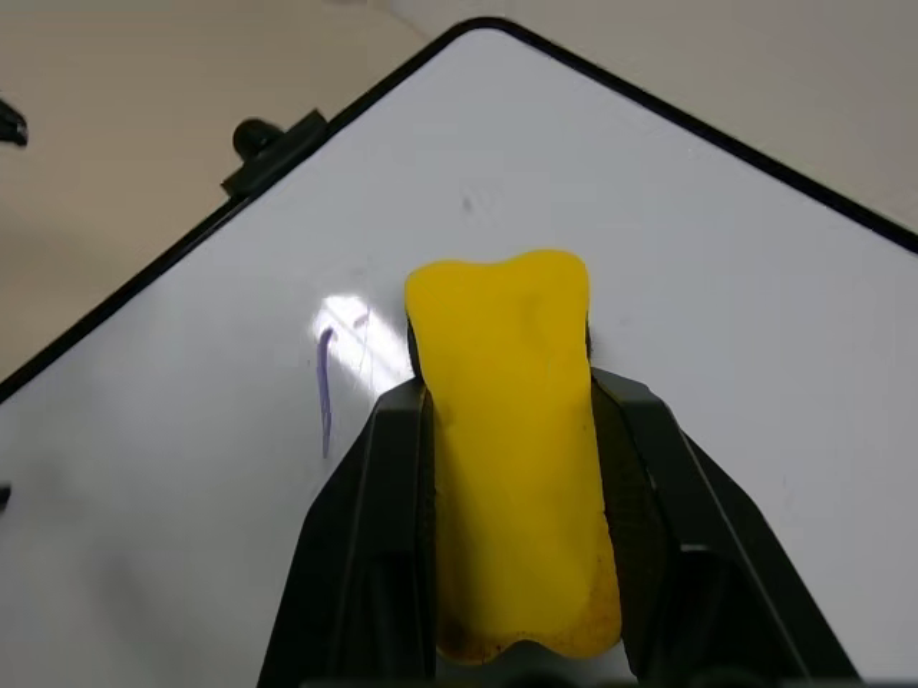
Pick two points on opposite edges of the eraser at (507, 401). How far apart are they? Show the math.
Actual size ≈ 6.4 cm
Edge pixels: (494, 262), (531, 641)
Apparent size = √((531 − 494)² + (641 − 262)²) = 381 px
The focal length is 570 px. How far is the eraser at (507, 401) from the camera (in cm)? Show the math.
Distance = focal length × actual size ÷ apparent size = 570 × 6.4 ÷ 381 = 9.6 cm
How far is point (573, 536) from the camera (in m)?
0.09
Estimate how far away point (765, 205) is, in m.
0.13
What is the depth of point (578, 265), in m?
0.11
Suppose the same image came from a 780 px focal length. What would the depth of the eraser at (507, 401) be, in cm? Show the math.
Distance = focal length × actual size ÷ apparent size = 780 × 6.4 ÷ 381 = 13.1 cm
